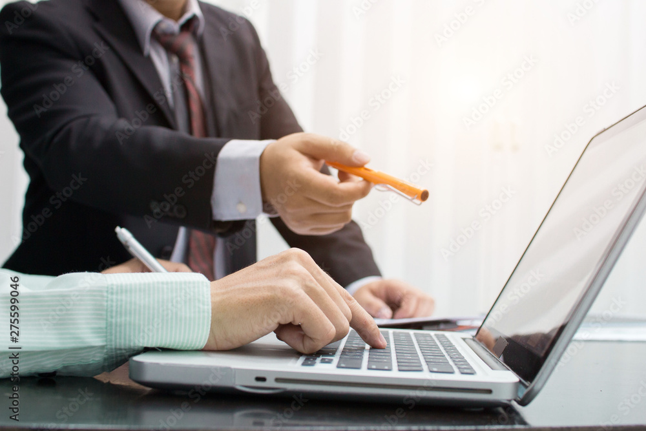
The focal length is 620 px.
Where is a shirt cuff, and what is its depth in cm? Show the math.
Position in the image: (157, 311)
Edge pixels: (107, 315), (209, 306)
Apparent size = sqrt((209 - 107)^2 + (315 - 306)^2) = 102 px
Physical size: about 5.6 cm
Depth = focal length * physical size / apparent size = 620 * 5.6 / 102 = 34.0 cm
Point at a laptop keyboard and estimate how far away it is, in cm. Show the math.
Position in the image: (396, 351)
Edge pixels: (303, 355), (464, 357)
Apparent size = sqrt((464 - 303)^2 + (357 - 355)^2) = 161 px
Physical size: about 9.2 cm
Depth = focal length * physical size / apparent size = 620 * 9.2 / 161 = 35.4 cm
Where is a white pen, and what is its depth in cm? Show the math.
Position in the image: (138, 250)
Edge pixels: (115, 228), (165, 272)
Apparent size = sqrt((165 - 115)^2 + (272 - 228)^2) = 67 px
Physical size: about 5.5 cm
Depth = focal length * physical size / apparent size = 620 * 5.5 / 67 = 50.9 cm
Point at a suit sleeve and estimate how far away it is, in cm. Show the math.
Position in the image: (322, 248)
Edge pixels: (252, 27), (351, 281)
Apparent size = sqrt((351 - 252)^2 + (281 - 27)^2) = 273 px
Physical size: about 34.8 cm
Depth = focal length * physical size / apparent size = 620 * 34.8 / 273 = 79.0 cm
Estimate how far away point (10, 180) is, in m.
1.061
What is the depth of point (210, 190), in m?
0.590
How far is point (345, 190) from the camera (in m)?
0.522
